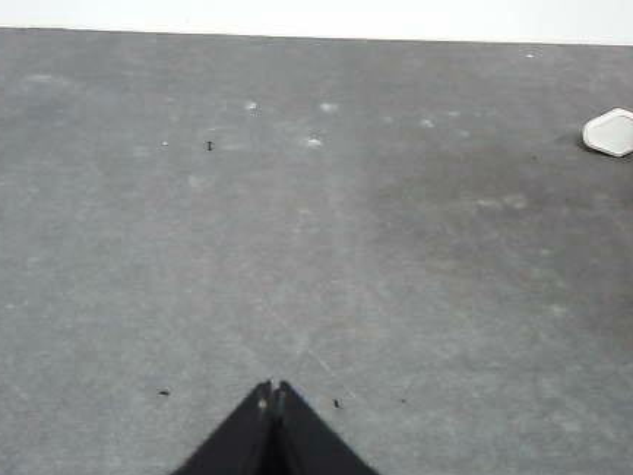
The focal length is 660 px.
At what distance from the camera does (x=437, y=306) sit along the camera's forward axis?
328 mm

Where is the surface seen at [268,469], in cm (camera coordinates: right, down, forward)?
(-0.8, 3.8, 10.8)

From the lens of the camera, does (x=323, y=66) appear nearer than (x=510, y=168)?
No

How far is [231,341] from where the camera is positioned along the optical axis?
294 mm

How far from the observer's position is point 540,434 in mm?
265

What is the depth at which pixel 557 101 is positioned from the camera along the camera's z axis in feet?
1.91

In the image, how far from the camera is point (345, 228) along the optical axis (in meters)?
0.38

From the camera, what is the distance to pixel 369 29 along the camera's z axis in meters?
0.71

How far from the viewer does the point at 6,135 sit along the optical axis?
0.45 metres

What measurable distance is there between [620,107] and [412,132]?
198 millimetres

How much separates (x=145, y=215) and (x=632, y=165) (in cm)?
33.4

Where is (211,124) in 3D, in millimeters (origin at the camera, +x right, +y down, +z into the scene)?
(-78, -84, 493)

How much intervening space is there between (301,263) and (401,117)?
22.2cm

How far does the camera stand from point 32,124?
0.47 m

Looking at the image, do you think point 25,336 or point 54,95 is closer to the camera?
point 25,336

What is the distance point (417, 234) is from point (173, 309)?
14.9cm

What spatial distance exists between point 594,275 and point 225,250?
0.641 feet

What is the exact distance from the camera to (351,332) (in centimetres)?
30.6

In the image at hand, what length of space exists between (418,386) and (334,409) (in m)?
0.04

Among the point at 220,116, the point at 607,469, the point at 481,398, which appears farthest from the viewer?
the point at 220,116

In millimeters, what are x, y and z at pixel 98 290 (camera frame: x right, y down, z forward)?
(-106, 26, 318)

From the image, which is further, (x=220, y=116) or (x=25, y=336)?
(x=220, y=116)

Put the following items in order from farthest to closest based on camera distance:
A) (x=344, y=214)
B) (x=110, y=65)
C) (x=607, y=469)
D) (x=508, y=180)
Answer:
(x=110, y=65)
(x=508, y=180)
(x=344, y=214)
(x=607, y=469)
